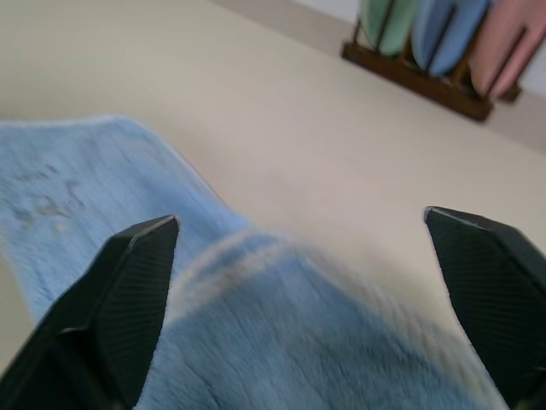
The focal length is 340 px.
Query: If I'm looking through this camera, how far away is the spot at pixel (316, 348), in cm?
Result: Approximately 14.0 cm.
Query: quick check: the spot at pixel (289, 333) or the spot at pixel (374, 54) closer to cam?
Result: The spot at pixel (289, 333).
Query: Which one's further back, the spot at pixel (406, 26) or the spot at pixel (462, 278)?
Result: The spot at pixel (406, 26).
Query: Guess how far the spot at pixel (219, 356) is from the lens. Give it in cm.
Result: Approximately 13.4 cm.
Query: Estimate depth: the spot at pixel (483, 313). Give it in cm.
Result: Approximately 7.5 cm.
